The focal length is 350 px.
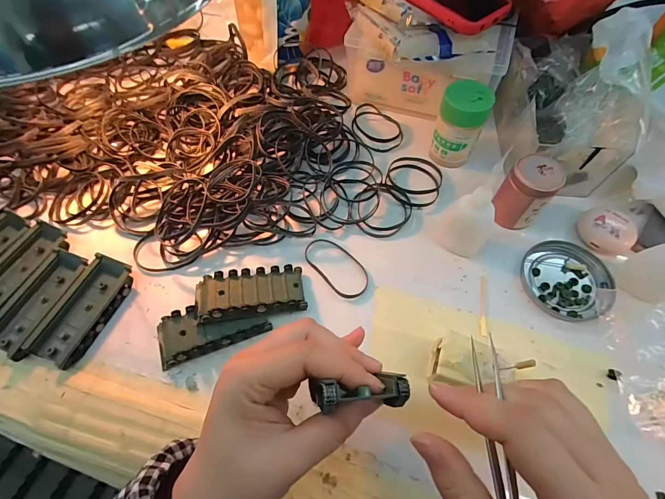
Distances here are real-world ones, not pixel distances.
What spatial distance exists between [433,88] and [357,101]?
0.10m

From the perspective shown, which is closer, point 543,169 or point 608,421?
point 608,421

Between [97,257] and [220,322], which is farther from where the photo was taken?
[97,257]

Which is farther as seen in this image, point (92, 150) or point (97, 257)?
point (92, 150)

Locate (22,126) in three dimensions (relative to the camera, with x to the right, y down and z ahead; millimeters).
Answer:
(-363, -144, 411)

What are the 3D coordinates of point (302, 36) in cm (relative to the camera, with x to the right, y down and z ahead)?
(-3.9, -27.5, 45.3)

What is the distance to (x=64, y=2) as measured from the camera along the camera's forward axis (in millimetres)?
243

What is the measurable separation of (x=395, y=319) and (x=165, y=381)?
0.21 m

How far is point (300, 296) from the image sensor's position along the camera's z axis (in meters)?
0.32

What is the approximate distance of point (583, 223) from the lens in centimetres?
35.0

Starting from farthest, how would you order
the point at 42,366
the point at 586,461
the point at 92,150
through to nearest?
the point at 92,150 > the point at 42,366 > the point at 586,461

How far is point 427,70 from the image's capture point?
0.40 m

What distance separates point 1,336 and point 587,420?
439mm

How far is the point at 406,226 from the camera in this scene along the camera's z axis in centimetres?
36.9

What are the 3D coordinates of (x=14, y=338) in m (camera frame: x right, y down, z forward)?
(-0.281, 0.078, 0.311)

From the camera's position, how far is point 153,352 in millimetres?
311

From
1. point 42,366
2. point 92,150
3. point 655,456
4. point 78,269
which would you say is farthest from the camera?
point 92,150

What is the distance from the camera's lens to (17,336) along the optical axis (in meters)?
0.31

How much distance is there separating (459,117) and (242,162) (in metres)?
0.23

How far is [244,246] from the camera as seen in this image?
1.181ft

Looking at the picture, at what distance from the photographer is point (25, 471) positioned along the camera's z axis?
453mm

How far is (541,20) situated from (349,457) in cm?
48.0

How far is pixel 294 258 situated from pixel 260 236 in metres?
0.04
